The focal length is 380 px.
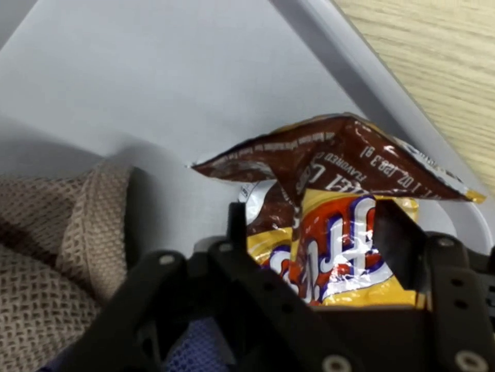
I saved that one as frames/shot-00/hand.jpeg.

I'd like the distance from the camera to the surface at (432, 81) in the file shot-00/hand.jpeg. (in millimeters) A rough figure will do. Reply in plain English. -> Seen from the camera, the surface at (432, 81) in the file shot-00/hand.jpeg lies at a depth of 187 mm.
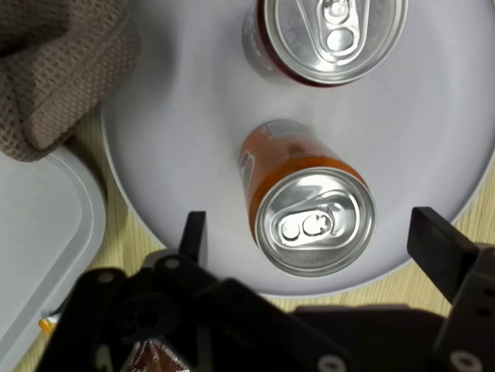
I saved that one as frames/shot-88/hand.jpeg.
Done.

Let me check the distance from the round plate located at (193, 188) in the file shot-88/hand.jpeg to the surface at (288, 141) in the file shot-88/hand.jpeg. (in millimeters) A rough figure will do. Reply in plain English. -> The actual distance between the round plate located at (193, 188) in the file shot-88/hand.jpeg and the surface at (288, 141) in the file shot-88/hand.jpeg is close to 93 mm.
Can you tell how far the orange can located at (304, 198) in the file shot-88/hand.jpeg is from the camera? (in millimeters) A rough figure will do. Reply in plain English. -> From where the picture was taken, the orange can located at (304, 198) in the file shot-88/hand.jpeg is about 164 mm away.
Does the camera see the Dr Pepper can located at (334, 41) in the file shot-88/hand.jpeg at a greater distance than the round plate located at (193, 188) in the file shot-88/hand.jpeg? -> no
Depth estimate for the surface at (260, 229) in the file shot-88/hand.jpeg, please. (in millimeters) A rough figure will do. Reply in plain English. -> The image puts the surface at (260, 229) in the file shot-88/hand.jpeg at a depth of 169 mm.
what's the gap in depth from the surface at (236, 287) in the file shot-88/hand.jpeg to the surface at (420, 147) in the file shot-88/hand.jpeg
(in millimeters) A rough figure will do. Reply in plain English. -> Behind the surface at (236, 287) in the file shot-88/hand.jpeg, at a greater camera distance, sits the surface at (420, 147) in the file shot-88/hand.jpeg, by 175 mm.
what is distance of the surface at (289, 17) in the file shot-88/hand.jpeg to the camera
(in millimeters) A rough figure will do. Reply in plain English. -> The image puts the surface at (289, 17) in the file shot-88/hand.jpeg at a depth of 140 mm.
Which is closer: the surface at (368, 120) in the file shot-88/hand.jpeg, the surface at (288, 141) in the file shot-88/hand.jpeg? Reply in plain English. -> Out of the surface at (368, 120) in the file shot-88/hand.jpeg and the surface at (288, 141) in the file shot-88/hand.jpeg, closest to the camera is the surface at (288, 141) in the file shot-88/hand.jpeg.
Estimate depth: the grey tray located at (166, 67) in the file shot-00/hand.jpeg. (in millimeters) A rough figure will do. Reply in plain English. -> The depth at the grey tray located at (166, 67) in the file shot-00/hand.jpeg is 202 mm.
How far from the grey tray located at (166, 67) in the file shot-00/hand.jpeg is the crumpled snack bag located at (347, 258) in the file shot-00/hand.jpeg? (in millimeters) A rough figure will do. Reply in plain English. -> The 3D distance between the crumpled snack bag located at (347, 258) in the file shot-00/hand.jpeg and the grey tray located at (166, 67) in the file shot-00/hand.jpeg comes to 139 mm.
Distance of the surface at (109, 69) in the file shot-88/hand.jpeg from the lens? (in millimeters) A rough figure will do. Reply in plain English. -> The depth of the surface at (109, 69) in the file shot-88/hand.jpeg is 193 mm.
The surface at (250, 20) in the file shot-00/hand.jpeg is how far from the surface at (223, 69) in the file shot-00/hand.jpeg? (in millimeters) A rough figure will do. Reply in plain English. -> The real-world distance between the surface at (223, 69) in the file shot-00/hand.jpeg and the surface at (250, 20) in the file shot-00/hand.jpeg is approximately 28 mm.
